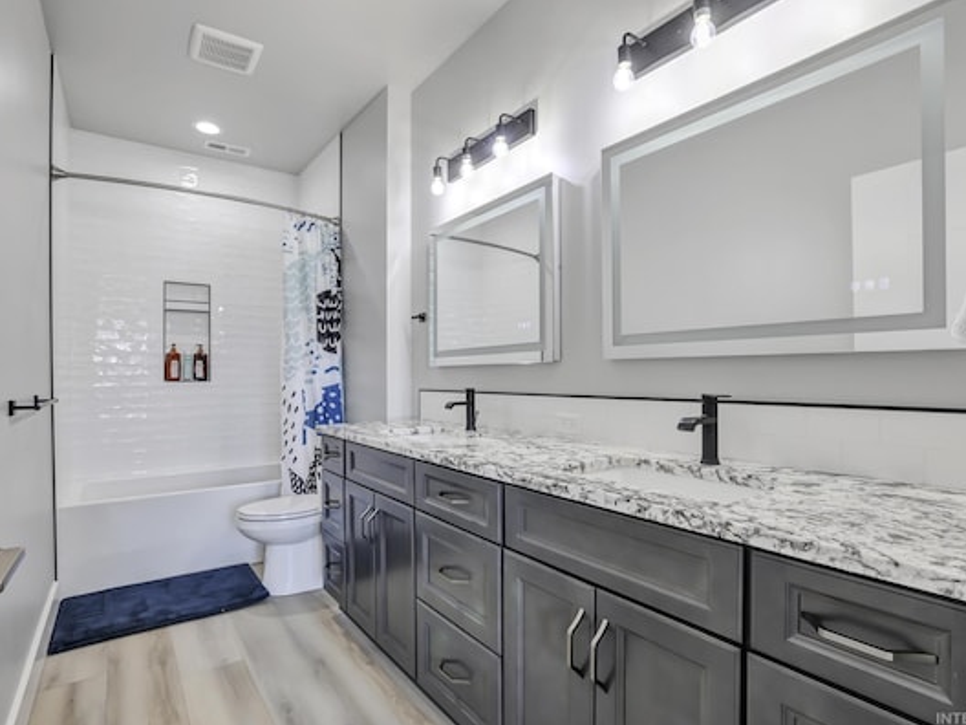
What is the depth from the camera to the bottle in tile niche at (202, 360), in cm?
375.4
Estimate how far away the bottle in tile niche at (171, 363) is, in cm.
364.8
